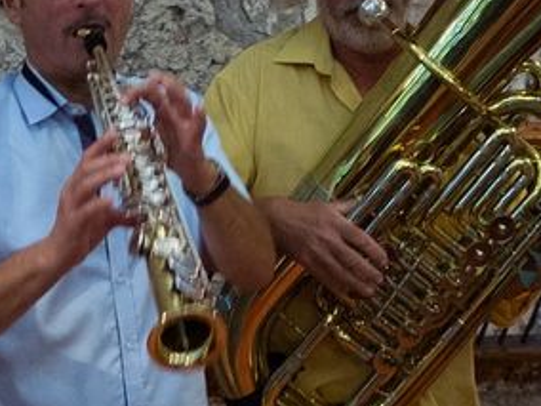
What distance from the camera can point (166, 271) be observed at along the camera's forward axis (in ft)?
8.72

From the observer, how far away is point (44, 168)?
2992 mm

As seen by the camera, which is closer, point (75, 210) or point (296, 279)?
point (75, 210)

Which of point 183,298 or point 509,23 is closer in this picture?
point 183,298

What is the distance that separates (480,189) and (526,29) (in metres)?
0.27

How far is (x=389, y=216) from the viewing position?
3268 millimetres

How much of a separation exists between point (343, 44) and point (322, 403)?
0.61 meters

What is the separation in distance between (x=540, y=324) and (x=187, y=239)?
2.26 meters

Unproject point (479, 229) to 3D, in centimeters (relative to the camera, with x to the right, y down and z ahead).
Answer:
(35, 4, 330)

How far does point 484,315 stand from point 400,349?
0.16 meters

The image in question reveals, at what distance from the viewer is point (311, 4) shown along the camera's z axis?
455cm

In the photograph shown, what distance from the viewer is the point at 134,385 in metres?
2.97

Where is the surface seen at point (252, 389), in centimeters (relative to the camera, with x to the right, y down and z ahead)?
(-3, 31, 331)

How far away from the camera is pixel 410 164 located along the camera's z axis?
325 centimetres

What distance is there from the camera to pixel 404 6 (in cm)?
343

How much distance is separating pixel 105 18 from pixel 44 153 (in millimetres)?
225

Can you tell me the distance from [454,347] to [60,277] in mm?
881

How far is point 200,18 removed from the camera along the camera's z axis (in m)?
4.41

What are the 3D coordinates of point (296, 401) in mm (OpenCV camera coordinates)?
(44, 333, 3354)

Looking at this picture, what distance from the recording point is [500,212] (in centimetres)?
330

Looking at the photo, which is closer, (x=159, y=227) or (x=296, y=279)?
(x=159, y=227)
